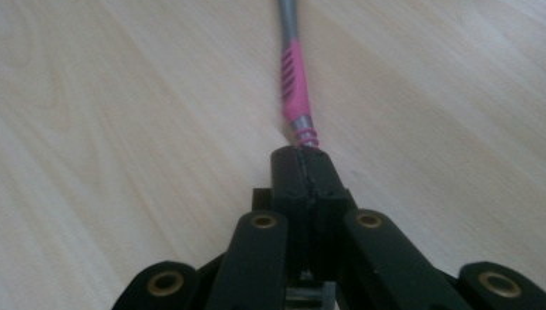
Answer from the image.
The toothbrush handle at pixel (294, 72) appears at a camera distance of 14.0 cm.
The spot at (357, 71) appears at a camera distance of 14.1 cm.
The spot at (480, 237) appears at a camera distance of 11.4 cm.
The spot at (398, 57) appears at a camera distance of 14.4 cm.
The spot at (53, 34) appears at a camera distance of 15.4 cm.
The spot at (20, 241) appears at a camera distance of 11.9 cm.
